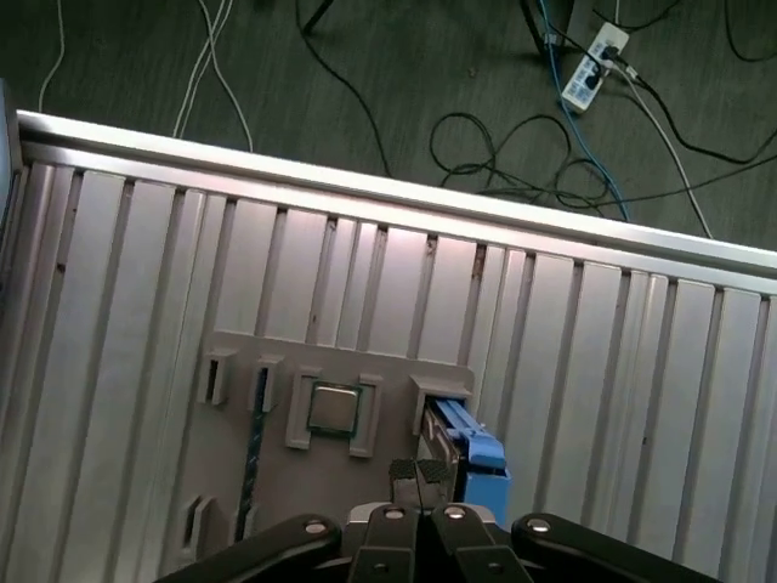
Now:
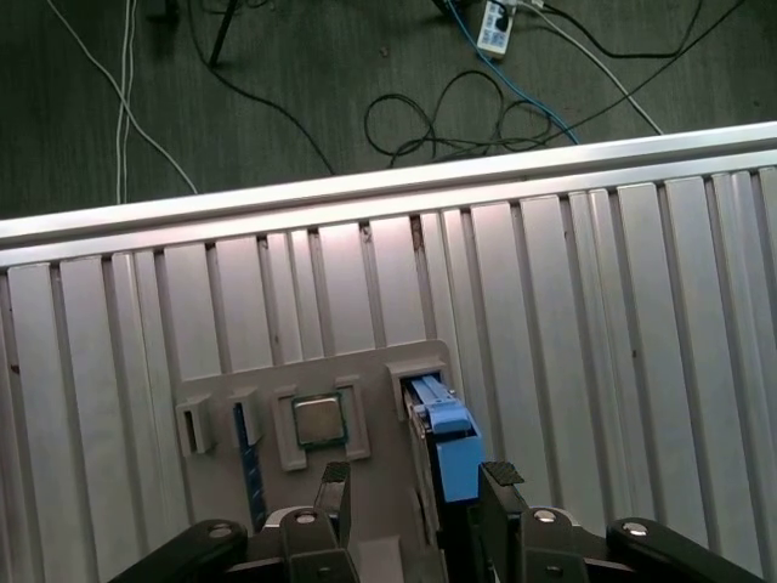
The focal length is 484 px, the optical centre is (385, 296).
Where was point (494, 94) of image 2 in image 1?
[563, 145]
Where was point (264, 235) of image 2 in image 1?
[335, 217]
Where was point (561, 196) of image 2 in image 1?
[624, 270]
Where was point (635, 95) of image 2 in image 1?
[696, 190]
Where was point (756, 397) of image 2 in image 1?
[747, 519]
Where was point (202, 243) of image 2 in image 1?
[275, 206]
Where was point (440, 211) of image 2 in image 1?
[507, 249]
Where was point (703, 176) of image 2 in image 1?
[762, 295]
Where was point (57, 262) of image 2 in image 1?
[133, 180]
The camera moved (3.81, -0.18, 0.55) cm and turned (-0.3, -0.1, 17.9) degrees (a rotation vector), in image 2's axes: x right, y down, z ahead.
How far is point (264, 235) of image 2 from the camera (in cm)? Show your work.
In image 1: (335, 217)
Lens distortion: small
Corrected for the turn = (335, 217) rotated by (0.3, 0.1, -17.9) degrees = (314, 234)
Shift in x = 314 - 264 = 50 px
Pixels from centre = 314 - 385 = -71 px
Depth = (focal length × move right - pixels from centre × move ahead) / shift = (484 × 3.81 - (-71) × 0.55) / 50 = (1844.04 - (-39.05)) / 50 = 1883.09 / 50 = 37.7 cm
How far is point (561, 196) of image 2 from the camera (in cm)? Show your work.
In image 1: (624, 270)
Lens distortion: small
Corrected for the turn = (624, 270) rotated by (0.3, 0.1, -17.9) degrees = (605, 195)
Shift in x = 605 - 561 = 44 px
Pixels from centre = 605 - 385 = 220 px
Depth = (focal length × move right - pixels from centre × move ahead) / shift = (484 × 3.81 - 220 × 0.55) / 44 = (1844.04 - 121) / 44 = 1723.04 / 44 = 39.2 cm
